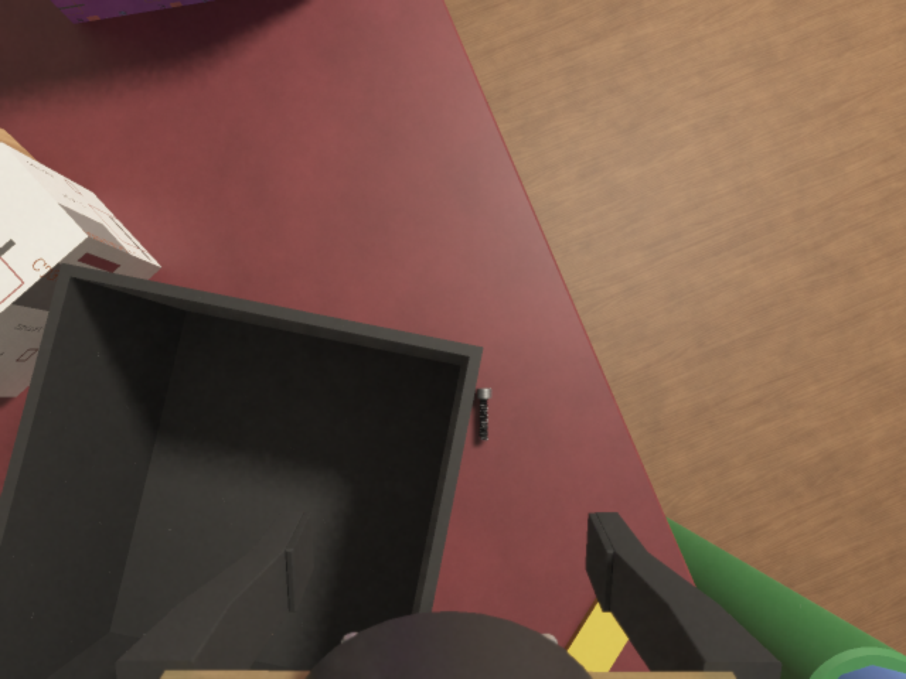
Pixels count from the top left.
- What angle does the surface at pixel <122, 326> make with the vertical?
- 0 deg
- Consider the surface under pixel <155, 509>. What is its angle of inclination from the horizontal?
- 0 deg
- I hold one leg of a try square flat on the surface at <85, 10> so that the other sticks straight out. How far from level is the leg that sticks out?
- 0 deg
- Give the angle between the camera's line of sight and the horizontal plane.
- 85 deg
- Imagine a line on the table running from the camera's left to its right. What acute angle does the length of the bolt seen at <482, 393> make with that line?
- 89 deg
